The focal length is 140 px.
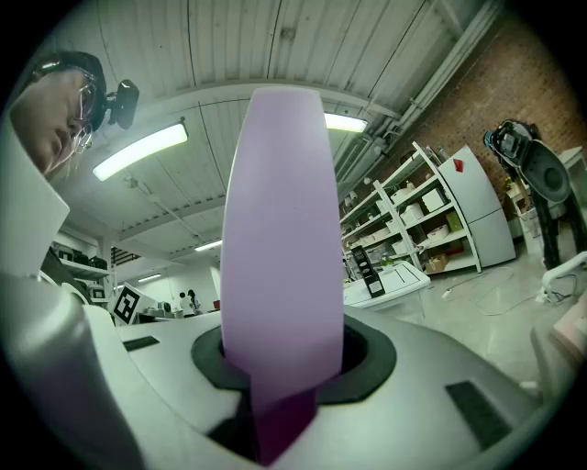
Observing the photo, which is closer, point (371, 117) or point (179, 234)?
point (371, 117)

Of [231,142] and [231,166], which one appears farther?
[231,166]

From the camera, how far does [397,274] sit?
0.865 meters

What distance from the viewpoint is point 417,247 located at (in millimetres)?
1818

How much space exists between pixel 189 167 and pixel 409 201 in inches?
155.43

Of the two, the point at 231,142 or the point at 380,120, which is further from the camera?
the point at 380,120

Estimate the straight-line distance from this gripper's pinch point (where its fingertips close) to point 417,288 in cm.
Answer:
83.9

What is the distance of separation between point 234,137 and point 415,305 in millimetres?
2567

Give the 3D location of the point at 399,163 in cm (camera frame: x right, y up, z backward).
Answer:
(219.0, 143.3, -229.9)

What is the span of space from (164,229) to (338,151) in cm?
439.9

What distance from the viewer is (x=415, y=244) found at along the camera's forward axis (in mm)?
2018

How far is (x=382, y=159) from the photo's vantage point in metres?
2.619

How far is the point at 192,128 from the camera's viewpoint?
1.199m

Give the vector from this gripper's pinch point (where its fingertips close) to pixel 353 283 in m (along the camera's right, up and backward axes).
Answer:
(0.589, -0.442, -1.147)

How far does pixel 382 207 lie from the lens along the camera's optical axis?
2.446 m

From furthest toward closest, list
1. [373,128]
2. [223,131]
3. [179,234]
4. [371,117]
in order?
1. [179,234]
2. [373,128]
3. [371,117]
4. [223,131]

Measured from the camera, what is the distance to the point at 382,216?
8.415ft

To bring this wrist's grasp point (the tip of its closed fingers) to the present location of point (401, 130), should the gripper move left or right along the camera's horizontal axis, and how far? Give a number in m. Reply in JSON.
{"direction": "right", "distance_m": 1.975}

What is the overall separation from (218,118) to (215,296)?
5835 millimetres

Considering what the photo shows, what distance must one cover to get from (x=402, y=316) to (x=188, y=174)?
9.757 ft

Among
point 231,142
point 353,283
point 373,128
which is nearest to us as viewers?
point 353,283

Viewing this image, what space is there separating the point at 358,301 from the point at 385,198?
2229mm

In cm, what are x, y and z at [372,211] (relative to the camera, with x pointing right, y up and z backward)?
(167.6, 45.0, -270.6)

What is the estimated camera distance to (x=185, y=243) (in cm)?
380.6

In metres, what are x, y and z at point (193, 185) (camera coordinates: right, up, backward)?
(-1.746, 0.816, -2.043)

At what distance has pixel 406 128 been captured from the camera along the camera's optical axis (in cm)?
175.7

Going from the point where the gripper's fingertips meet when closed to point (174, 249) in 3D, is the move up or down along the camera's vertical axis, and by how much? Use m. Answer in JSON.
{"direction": "down", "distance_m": 0.502}
